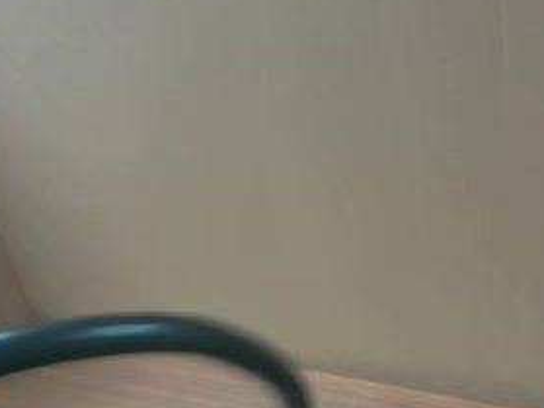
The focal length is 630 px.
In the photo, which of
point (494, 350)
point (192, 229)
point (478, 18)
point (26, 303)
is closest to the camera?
point (478, 18)

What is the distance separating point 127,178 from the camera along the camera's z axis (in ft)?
2.65

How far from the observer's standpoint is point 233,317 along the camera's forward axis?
0.83 meters

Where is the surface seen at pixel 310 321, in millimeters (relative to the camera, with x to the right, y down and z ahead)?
(48, 140, 749)

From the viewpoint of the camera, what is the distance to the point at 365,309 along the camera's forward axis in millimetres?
694

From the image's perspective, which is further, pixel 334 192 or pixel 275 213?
pixel 275 213

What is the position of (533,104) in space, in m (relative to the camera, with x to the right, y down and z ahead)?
(0.210, -0.080, 0.496)

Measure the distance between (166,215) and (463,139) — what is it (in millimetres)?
399

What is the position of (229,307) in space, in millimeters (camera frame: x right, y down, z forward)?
(-54, 134, 820)

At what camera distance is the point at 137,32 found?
68.6 cm

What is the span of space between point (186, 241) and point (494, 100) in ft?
1.42

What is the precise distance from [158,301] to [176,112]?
1.014 feet

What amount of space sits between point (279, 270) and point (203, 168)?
0.478ft

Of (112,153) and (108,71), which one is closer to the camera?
(108,71)

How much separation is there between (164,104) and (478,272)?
1.249 ft

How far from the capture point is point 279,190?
2.238ft

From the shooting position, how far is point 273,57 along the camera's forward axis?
0.61 m

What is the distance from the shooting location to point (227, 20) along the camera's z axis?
61.9 centimetres

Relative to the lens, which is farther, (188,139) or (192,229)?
(192,229)

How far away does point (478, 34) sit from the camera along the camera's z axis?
1.622 feet

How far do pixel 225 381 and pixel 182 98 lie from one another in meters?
0.36

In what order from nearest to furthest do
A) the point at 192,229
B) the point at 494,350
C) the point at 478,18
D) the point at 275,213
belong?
the point at 478,18 < the point at 494,350 < the point at 275,213 < the point at 192,229

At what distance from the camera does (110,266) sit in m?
0.92
